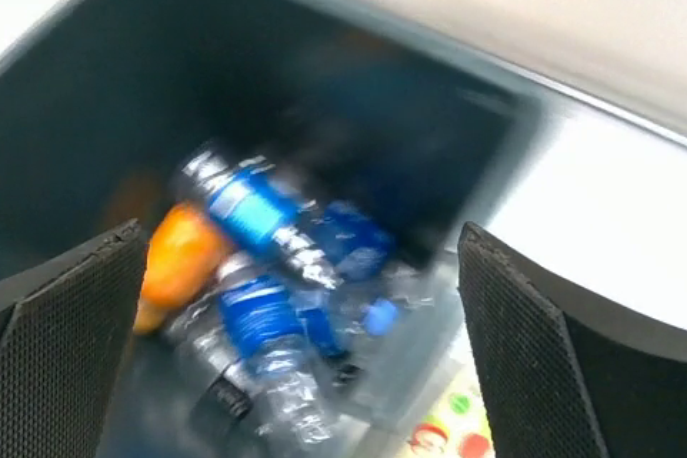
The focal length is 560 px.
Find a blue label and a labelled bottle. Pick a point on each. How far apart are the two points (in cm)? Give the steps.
Blue label: at (259, 314), depth ≈ 45.8 cm
Labelled bottle: at (259, 217), depth ≈ 47.3 cm
Difference in the image plane ≈ 7.8 cm
Depth difference = 47.3 - 45.8 = 1.5 cm
Distance = √(difference in the image plane² + depth difference²) = √(7.8² + 1.5²) = 7.9 cm
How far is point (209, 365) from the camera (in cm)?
50.4
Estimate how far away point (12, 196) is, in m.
0.40
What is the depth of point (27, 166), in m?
0.40
